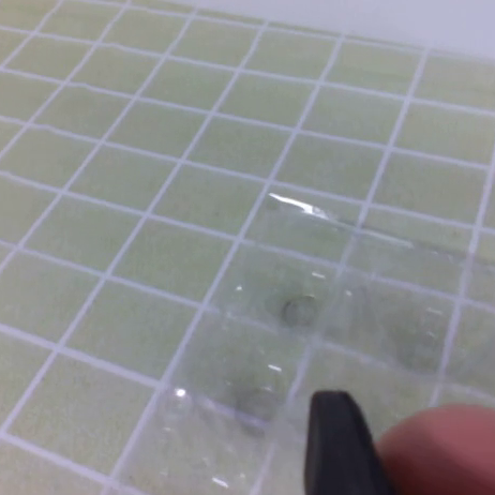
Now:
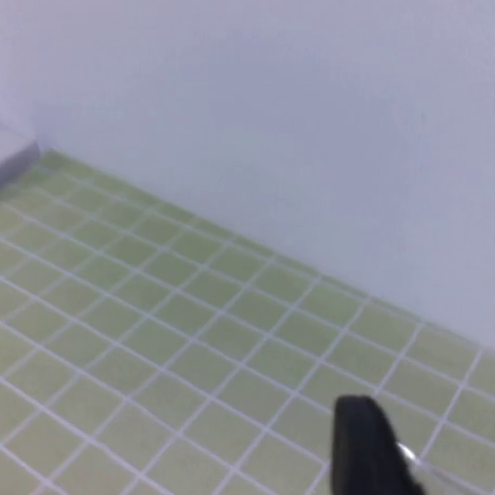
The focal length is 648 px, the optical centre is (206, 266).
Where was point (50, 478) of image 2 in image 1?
out of view
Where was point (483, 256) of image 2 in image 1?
out of view
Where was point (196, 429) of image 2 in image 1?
[45, 235]
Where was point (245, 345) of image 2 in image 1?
[105, 116]
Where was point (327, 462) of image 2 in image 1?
[236, 238]
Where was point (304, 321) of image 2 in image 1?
[183, 70]
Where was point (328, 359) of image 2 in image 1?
[221, 110]
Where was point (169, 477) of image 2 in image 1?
[12, 307]
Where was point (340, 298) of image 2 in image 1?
[228, 32]
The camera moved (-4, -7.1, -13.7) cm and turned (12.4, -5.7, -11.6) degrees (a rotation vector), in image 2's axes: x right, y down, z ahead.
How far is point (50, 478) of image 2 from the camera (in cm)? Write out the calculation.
Same point in image 1: out of view, so can't triangulate
Depth ≈ 41.7 cm
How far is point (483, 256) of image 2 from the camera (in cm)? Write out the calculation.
Same point in image 1: out of view, so can't triangulate
Depth ≈ 46.5 cm
